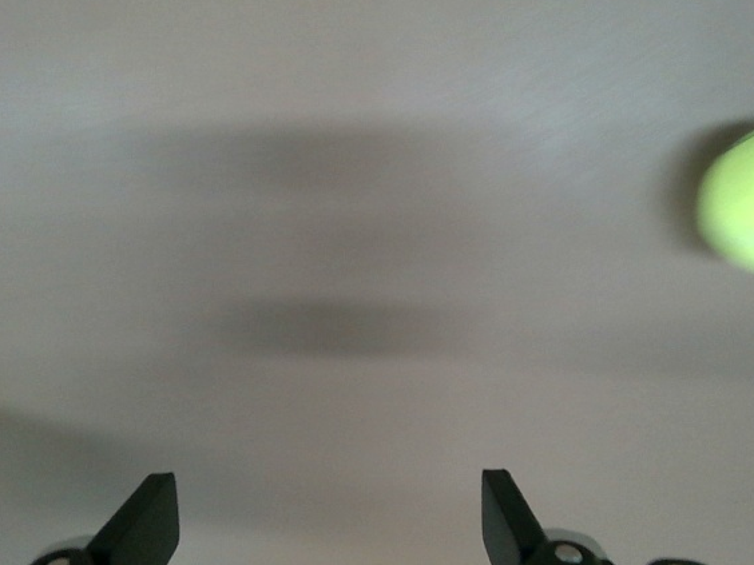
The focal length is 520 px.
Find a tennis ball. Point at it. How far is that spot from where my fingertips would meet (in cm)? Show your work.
Where the fingertips would meet: at (330, 480), depth ≈ 16.4 cm
Tennis ball: at (742, 202), depth ≈ 22.4 cm
Forward = object depth - fingertip depth = 22.4 - 16.4 = 6.0 cm
Right of the fingertips ≈ 17.6 cm
Down from the fingertips ≈ -9.9 cm
Total distance = √(forward² + right² + down²) = √(6.0² + 17.6² + (-9.9)²) = 21.1 cm
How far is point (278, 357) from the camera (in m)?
0.314
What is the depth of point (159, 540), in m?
0.136
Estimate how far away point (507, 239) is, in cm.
27.4
